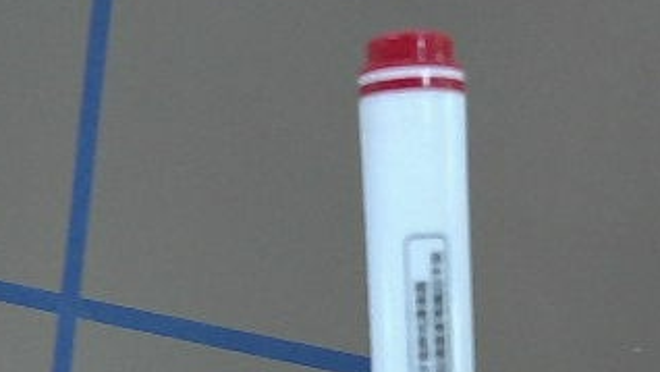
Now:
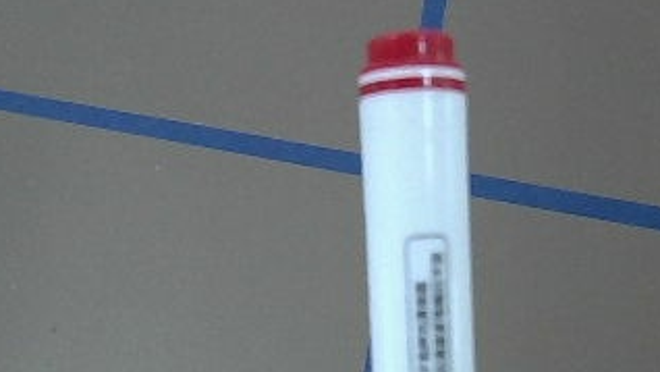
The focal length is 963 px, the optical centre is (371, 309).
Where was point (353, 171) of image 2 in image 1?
[95, 309]
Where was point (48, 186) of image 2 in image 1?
out of view
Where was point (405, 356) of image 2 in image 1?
moved
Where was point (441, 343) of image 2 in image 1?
moved
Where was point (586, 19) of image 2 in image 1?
[288, 168]
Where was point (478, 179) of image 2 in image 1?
[205, 315]
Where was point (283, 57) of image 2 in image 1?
[27, 205]
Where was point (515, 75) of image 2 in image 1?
[231, 219]
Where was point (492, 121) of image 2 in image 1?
[214, 262]
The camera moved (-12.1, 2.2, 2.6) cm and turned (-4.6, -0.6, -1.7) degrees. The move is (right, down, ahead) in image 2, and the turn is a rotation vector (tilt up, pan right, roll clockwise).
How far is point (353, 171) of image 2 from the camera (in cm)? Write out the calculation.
Same point in image 1: (95, 309)
Lens distortion: small
Without the rotation = (95, 309) rotated by (4.6, 0.6, 1.7) degrees = (106, 224)
Disparity in x = 106 - 353 = -247 px
Pixels from centre = 106 - 371 = -265 px
Depth = (focal length · move right - pixels from centre · move ahead) / disparity = (963 · (-12.1) - (-265) · 2.6) / (-247) = (-11652.3 - (-689)) / (-247) = -10963.3 / (-247) = 44.4 cm
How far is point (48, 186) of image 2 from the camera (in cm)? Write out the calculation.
Same point in image 1: out of view, so can't triangulate
Estimated depth ≈ 48.5 cm
